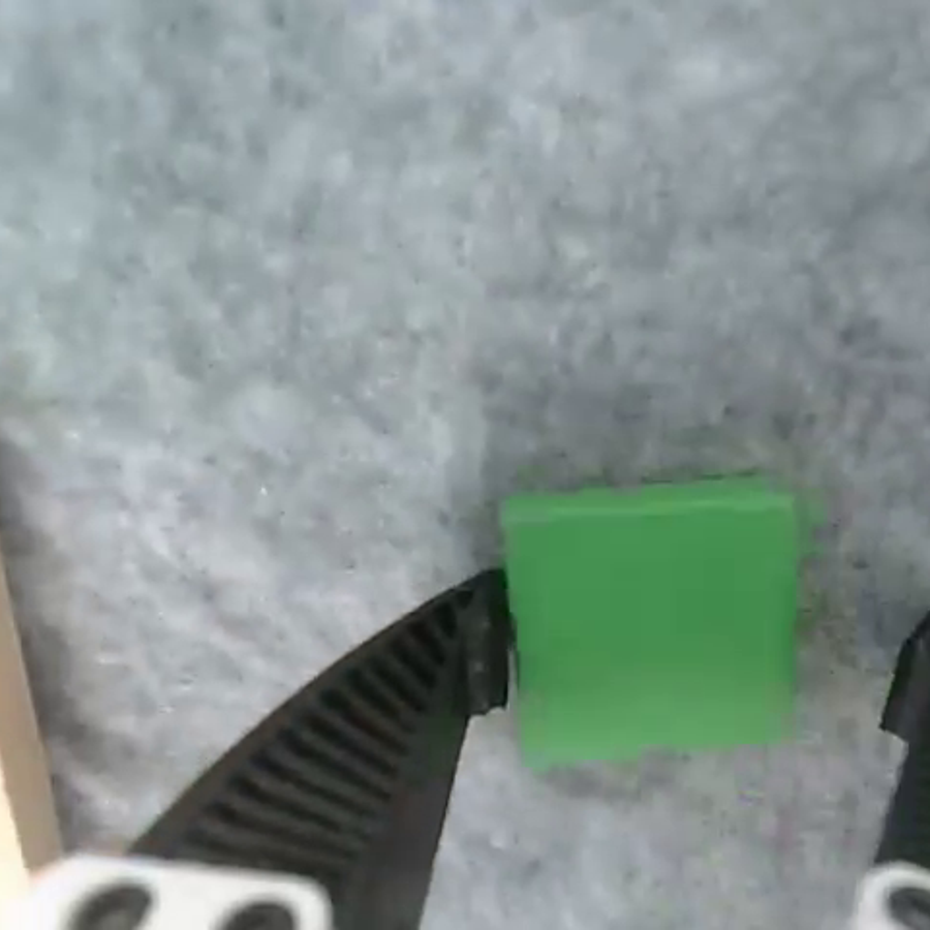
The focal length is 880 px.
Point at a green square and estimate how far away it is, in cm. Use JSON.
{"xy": [650, 617], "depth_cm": 11.7}
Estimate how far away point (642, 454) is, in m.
0.117
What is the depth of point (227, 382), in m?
0.113
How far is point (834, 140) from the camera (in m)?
0.104
